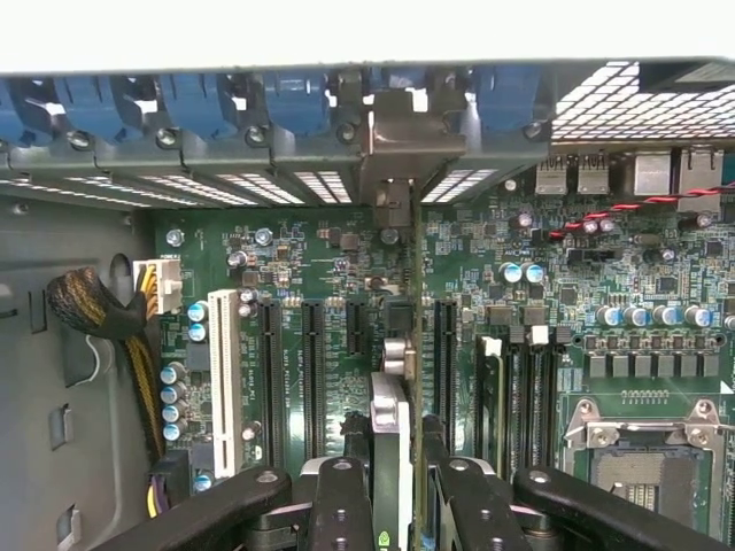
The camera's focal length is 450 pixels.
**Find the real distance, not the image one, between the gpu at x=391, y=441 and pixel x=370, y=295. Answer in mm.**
approx. 90 millimeters

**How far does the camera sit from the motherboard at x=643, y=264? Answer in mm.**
approx. 210 millimeters

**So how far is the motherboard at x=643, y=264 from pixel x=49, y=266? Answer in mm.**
approx. 246 millimeters

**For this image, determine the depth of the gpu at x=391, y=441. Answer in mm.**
approx. 132 millimeters

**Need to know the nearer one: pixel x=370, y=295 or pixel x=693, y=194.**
pixel x=693, y=194

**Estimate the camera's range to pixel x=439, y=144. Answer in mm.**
approx. 100 millimeters

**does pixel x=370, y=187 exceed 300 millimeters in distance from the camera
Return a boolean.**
false

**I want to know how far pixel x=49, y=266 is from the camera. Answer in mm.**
approx. 155 millimeters

